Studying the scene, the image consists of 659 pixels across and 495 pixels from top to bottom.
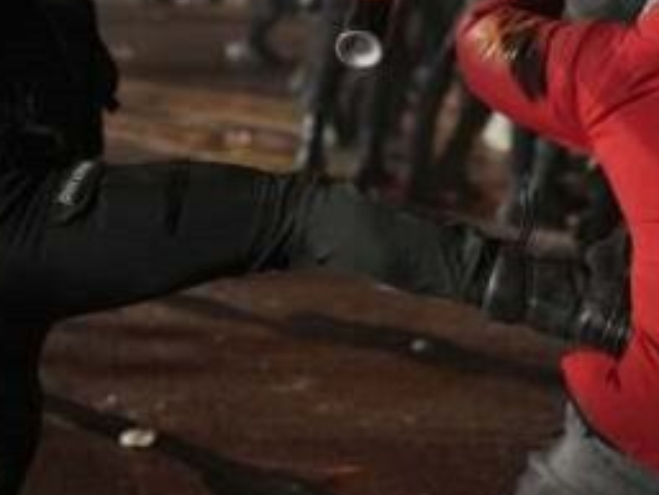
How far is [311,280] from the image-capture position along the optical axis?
272 inches

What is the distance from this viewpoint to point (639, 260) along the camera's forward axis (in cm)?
226

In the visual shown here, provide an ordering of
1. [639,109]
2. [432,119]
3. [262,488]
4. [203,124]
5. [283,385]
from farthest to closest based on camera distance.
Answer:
[203,124]
[432,119]
[283,385]
[262,488]
[639,109]

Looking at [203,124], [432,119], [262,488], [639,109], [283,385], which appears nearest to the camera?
[639,109]

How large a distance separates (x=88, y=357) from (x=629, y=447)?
3860mm

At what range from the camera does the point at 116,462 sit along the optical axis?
4.94 metres

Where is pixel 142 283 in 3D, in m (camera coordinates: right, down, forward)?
(-0.37, 0.07, 3.04)

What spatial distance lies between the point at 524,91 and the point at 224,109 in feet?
27.3

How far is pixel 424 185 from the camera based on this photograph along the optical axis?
8.59 m

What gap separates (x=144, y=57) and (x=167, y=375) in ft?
23.4

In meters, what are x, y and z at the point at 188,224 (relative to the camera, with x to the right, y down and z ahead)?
(-0.27, -0.05, 2.99)

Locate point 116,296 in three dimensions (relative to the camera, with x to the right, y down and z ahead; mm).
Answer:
(-420, 95, 3072)

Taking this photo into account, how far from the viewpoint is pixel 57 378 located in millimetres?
5678

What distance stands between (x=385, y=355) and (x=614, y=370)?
3695 mm

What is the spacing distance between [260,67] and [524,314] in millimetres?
9697

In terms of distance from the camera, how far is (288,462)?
16.3 ft

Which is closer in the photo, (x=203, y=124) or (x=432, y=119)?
(x=432, y=119)

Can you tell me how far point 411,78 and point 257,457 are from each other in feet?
18.4

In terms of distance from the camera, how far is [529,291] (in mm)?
2760

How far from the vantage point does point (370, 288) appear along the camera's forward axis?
6802 mm

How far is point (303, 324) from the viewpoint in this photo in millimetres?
6340

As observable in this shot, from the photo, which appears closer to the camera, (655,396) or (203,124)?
(655,396)

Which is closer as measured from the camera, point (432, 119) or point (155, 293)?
point (155, 293)
